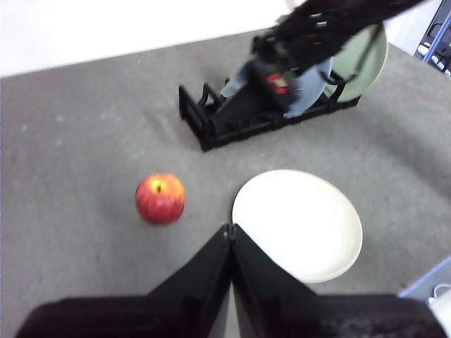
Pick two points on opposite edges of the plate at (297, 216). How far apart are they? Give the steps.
Physical size ≈ 20.1 cm
Edge pixels: (256, 177), (349, 267)
Size in the image = √((349 − 256)² + (267 − 177)²) = 129 px
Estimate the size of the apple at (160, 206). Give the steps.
Physical size ≈ 7.5 cm
Edge pixels: (160, 173), (160, 224)
Size in the image = 224 − 173 = 51 px
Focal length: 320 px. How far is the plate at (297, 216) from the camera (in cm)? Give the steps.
Depth = focal length × physical size ÷ size in the image = 320 × 20.1 ÷ 129 = 49.9 cm
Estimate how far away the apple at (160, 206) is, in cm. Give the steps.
Depth = focal length × physical size ÷ size in the image = 320 × 7.5 ÷ 51 = 47.1 cm
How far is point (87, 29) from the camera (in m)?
0.73
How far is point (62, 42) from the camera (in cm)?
71.9
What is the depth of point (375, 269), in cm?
47.8
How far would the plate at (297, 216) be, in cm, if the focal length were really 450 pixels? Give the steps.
Depth = focal length × physical size ÷ size in the image = 450 × 20.1 ÷ 129 = 70.1 cm
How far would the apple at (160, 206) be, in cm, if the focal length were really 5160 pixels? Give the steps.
Depth = focal length × physical size ÷ size in the image = 5160 × 7.5 ÷ 51 = 758.8 cm
